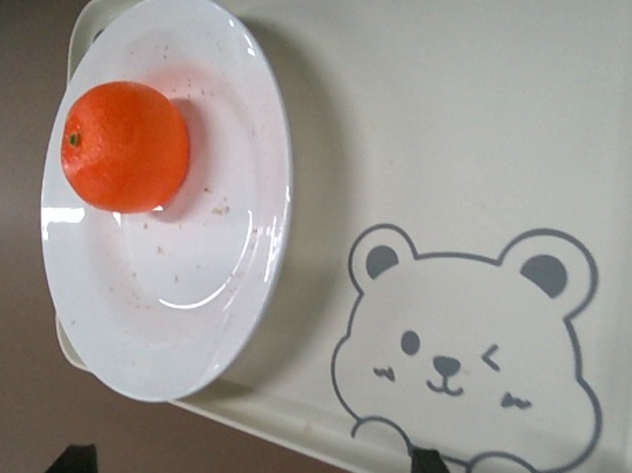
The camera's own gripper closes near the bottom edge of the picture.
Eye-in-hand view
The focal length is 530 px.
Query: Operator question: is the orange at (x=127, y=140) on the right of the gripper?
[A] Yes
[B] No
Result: [B]
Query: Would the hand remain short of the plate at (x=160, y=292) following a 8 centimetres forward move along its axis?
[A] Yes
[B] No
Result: [A]
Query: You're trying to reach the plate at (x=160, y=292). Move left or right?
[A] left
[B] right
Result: [A]
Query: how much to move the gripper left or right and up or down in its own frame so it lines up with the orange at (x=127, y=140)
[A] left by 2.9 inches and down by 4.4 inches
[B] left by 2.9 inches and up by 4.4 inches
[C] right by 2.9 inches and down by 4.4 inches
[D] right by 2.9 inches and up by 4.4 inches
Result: [B]
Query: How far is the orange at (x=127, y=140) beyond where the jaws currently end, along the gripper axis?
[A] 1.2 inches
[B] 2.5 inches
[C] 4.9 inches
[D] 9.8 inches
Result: [C]
